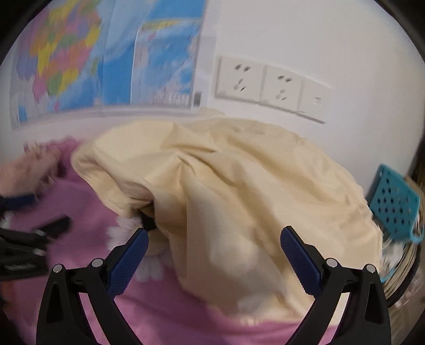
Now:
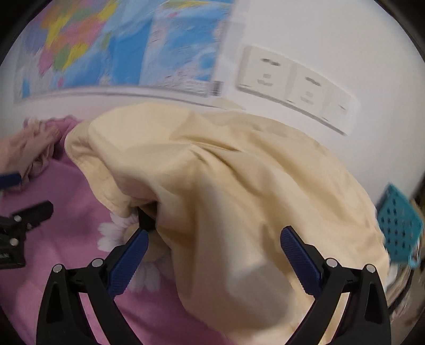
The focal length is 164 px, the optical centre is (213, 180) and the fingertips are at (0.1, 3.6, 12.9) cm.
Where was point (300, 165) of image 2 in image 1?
[273, 157]
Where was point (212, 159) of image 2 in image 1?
[195, 161]
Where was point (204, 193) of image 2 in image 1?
[190, 189]
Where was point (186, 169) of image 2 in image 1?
[174, 172]
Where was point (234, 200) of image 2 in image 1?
[217, 193]
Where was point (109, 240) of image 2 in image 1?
[116, 242]
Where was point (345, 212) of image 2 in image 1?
[323, 193]
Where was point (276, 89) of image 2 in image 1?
[251, 92]
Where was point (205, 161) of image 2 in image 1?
[189, 164]
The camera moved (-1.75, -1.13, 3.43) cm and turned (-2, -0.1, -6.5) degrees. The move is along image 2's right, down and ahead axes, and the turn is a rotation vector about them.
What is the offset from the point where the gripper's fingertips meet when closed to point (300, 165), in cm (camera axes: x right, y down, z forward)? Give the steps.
Same point in image 1: (273, 157)
Lens distortion: too large to triangulate
Depth by eye: about 17.6 cm
Right of the camera: about 10.5 cm
Down from the camera: about -1.7 cm
Offset = (right, down, depth) - fingertips = (10.5, -1.7, 17.6) - (0.1, 3.6, 12.9) = (10.4, -5.3, 4.7) cm
Is that point where the fingertips would close? no
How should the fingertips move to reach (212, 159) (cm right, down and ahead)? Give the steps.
Same point in image 1: (195, 161)
Lens distortion: small
With the camera's turn undone = (195, 161) rotated by (2, 0.1, 6.5) degrees = (198, 153)
Disparity in x = 198 - 212 = -14 px
Pixels from centre = 198 - 213 = -15 px
Depth = (focal length * move right - pixels from centre * move ahead) / disparity = (164 * (-1.75) - (-15) * 3.43) / (-14) = (-287 - (-51.45)) / (-14) = -235.55 / (-14) = 16.8 cm
Right of the camera = (x - centre x) * depth / focal length = (212 - 213) * 16.8 / 164 = -0.1 cm
Down from the camera = (y - centre y) * depth / focal length = (159 - 180) * 16.8 / 164 = -2.2 cm
Offset = (right, down, depth) - fingertips = (-0.1, -2.2, 16.8) - (0.1, 3.6, 12.9) = (-0.2, -5.8, 3.9) cm
Is that point where the fingertips would close? no
